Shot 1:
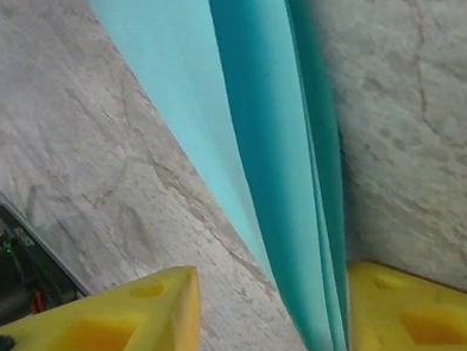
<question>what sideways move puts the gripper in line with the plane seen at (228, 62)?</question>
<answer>left 0.8 centimetres</answer>
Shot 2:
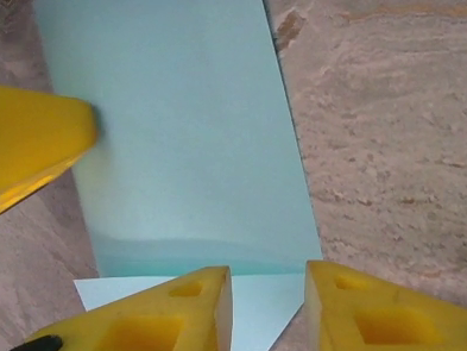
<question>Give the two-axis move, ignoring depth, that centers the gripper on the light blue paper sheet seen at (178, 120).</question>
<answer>left 2.7 centimetres, then up 0.7 centimetres</answer>
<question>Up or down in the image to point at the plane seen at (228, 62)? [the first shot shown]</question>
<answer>up</answer>
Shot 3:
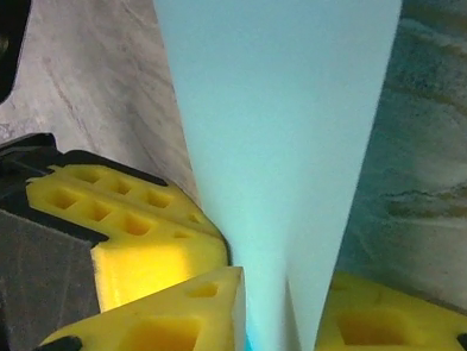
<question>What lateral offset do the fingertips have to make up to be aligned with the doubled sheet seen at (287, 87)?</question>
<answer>right 0.3 centimetres</answer>
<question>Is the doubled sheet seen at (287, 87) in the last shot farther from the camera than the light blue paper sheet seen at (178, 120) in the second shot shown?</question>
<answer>no</answer>
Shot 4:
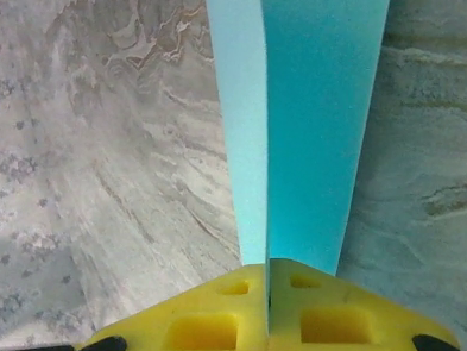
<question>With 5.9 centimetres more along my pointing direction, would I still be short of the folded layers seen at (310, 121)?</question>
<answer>no</answer>
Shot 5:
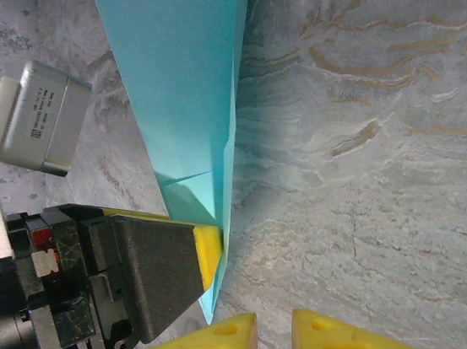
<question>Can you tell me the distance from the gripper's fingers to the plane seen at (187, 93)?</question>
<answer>roughly 12.7 centimetres</answer>
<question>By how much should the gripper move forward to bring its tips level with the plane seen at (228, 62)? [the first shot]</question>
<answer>roughly 1.8 centimetres</answer>
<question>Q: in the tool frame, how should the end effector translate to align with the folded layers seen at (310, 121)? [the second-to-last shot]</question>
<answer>right 1.1 centimetres, then up 2.0 centimetres</answer>
